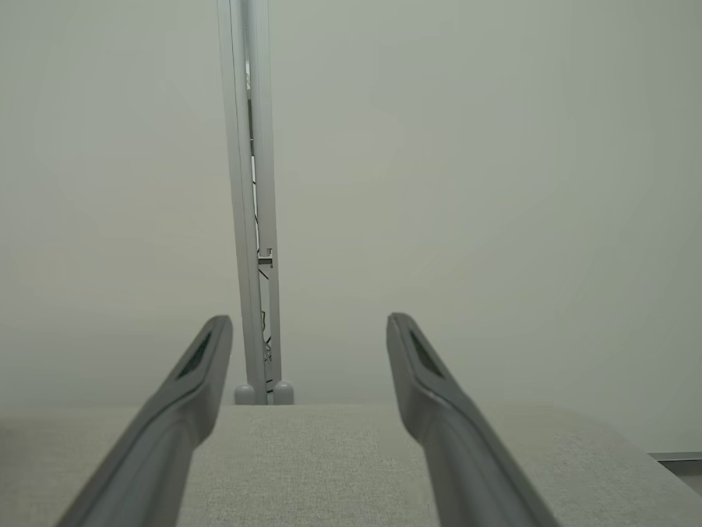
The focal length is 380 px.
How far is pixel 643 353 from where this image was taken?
75.5 centimetres

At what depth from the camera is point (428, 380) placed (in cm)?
8.1

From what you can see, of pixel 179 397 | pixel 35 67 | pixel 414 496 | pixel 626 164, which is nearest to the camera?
pixel 179 397

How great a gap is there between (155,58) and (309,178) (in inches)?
11.86

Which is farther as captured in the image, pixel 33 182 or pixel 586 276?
pixel 586 276

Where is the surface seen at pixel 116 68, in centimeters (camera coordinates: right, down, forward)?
(-36.7, -30.8, 58.0)

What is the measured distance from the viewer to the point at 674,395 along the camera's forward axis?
779 millimetres

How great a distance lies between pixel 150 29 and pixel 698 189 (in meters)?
0.919

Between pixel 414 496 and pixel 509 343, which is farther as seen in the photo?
pixel 509 343

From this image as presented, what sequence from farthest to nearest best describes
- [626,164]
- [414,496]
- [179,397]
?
[626,164] → [414,496] → [179,397]

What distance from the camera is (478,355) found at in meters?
0.736

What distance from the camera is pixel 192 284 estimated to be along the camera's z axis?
658 millimetres

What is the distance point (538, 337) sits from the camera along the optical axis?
735 mm

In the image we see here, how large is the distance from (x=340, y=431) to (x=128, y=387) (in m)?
0.516

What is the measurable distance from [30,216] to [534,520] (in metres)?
0.806

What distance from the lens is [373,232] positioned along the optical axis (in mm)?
675

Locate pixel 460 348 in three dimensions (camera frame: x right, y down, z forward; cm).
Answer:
(20.2, 15.8, 73.0)

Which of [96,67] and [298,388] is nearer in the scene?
[96,67]

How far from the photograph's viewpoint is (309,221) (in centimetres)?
66.4

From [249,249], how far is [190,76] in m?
0.285

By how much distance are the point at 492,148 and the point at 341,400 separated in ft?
1.702

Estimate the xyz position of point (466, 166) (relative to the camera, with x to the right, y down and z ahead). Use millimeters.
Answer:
(185, -156, 663)

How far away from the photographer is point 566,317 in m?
0.731
